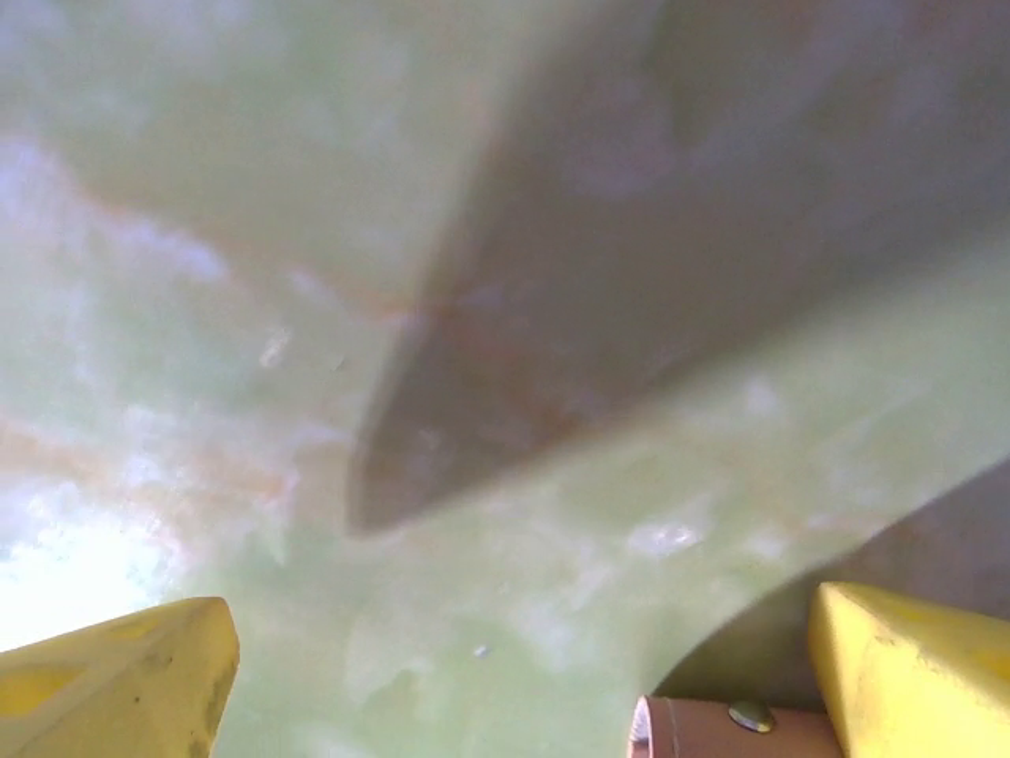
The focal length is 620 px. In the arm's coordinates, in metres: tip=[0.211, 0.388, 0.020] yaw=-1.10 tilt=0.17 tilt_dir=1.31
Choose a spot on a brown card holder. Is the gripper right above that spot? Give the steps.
Brown card holder: at (668, 727)
Going straight down, the gripper lands at: (526, 590)
Error right in the picture ≈ 0.023 m
Error up in the picture ≈ -0.017 m
Picture right, in the arm's axes = (cos(yaw), sin(yaw)) = (cos(-1.10), sin(-1.10)) = (0.454, -0.891)
Picture up, in the arm's axes = (-sin(yaw), cos(yaw)) = (0.891, 0.454)
Move = error right × picture right + error up × picture up = 0.023 × (0.454, -0.891) + (-0.017) × (0.891, 0.454) = (-0.005, -0.028) m
New position = tip + move = (0.211, 0.388) + (-0.005, -0.028) = (0.206, 0.360) m
Length of the move = √((-0.005)² + (-0.028)²) = 0.028 m
Lined up (within 0.02 m)? 0.028 ≥ 0.02, so no
